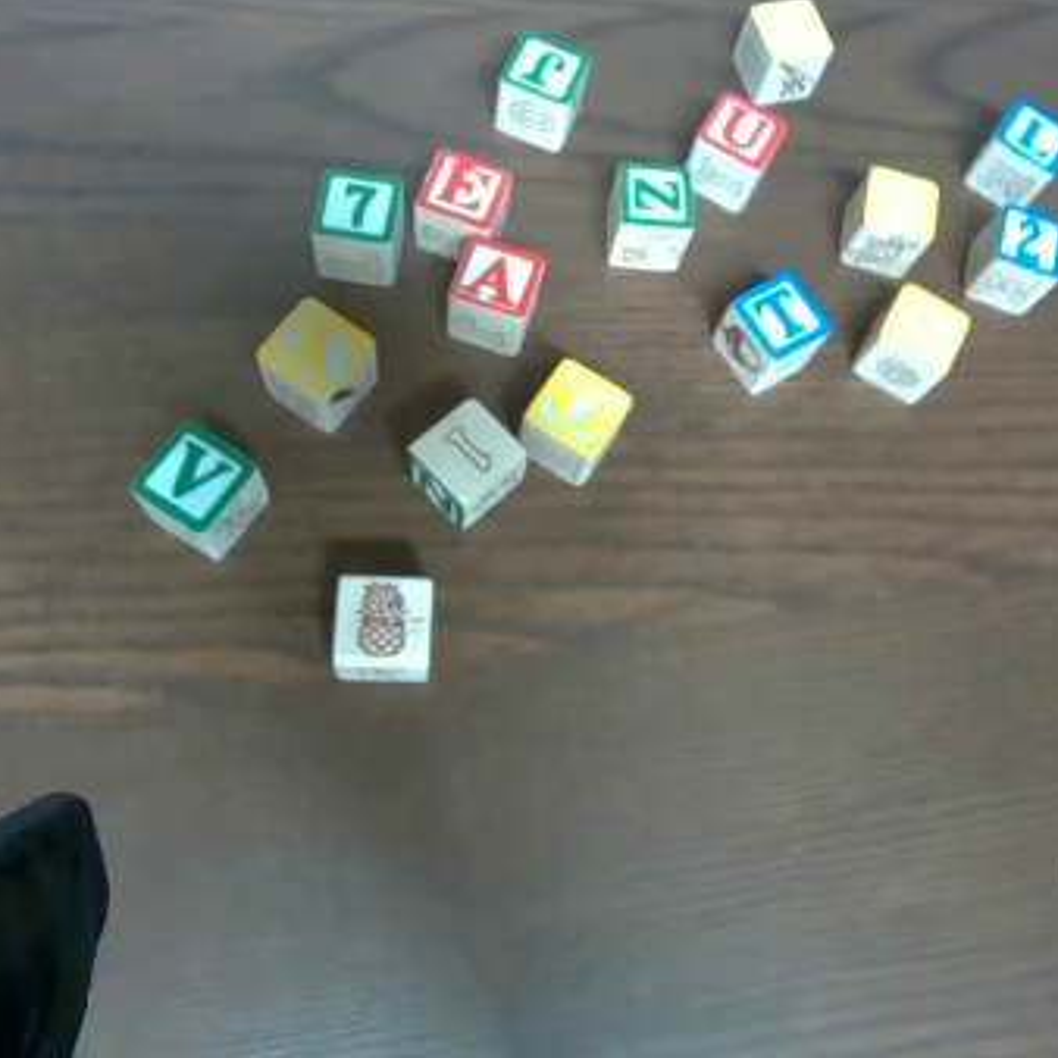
Q1. When swapping the cube at <467, 458> and the plain wooden block at <893, 208>, which object travels toward the left of the frame: the cube at <467, 458> or the plain wooden block at <893, 208>?
A1. The plain wooden block.

Q2. If a person described the cube at <467, 458> as being to the left of the plain wooden block at <893, 208> here, did they make an error?
A2. No.

